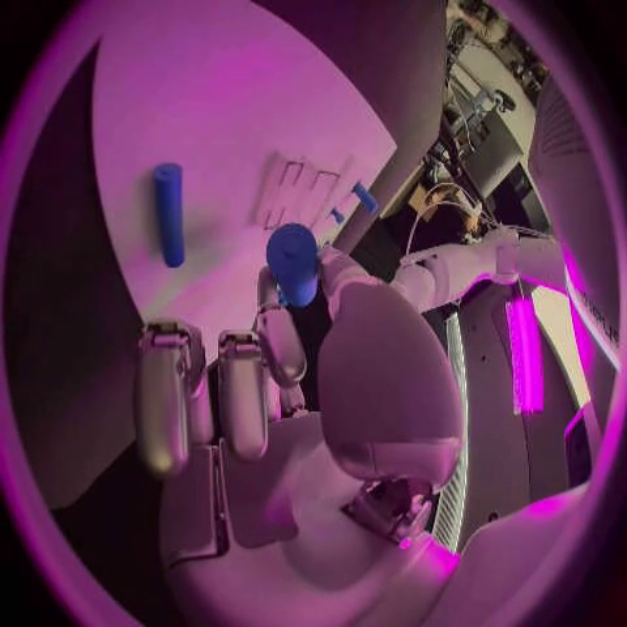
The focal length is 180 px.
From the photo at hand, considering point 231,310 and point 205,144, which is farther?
point 231,310

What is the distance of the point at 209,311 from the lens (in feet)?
0.621

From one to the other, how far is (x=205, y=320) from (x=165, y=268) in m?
0.107

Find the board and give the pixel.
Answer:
(197,118)

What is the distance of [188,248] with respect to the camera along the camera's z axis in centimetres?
10.6

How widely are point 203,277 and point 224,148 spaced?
9.4 centimetres

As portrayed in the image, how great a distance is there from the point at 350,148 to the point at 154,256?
0.203 meters

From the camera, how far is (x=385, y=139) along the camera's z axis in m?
0.195

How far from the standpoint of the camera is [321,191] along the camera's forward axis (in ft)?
0.515

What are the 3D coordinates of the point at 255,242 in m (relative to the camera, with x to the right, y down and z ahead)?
(-0.054, -0.058, 0.169)

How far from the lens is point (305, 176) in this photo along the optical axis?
127 mm

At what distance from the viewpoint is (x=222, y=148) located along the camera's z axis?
75mm

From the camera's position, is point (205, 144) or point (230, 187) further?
point (230, 187)

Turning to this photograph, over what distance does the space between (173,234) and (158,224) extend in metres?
0.016

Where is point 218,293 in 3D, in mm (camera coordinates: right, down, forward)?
(-99, -18, 180)

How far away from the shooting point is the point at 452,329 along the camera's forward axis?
2623mm

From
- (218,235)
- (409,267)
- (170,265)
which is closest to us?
(170,265)

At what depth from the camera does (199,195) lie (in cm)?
8.5
